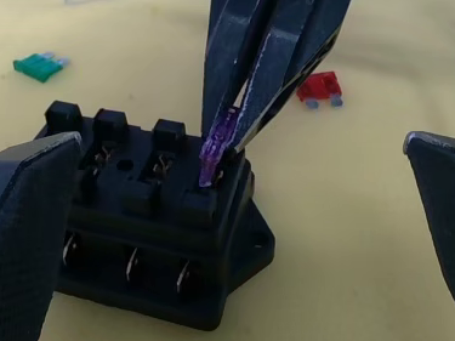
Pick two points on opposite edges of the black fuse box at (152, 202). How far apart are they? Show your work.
True size ≈ 5.3 cm
Edges: (125, 308), (174, 123)
Size in the image = √((174 - 125)² + (308 - 123)²) = 191 px
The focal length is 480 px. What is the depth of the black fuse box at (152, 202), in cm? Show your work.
Depth = focal length · true size / size in the image = 480 · 5.3 / 191 = 13.3 cm
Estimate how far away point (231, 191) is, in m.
0.128
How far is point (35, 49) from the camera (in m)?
0.242
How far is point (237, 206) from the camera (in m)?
0.133
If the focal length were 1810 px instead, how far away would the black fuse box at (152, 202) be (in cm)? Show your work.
Depth = focal length · true size / size in the image = 1810 · 5.3 / 191 = 50.2 cm
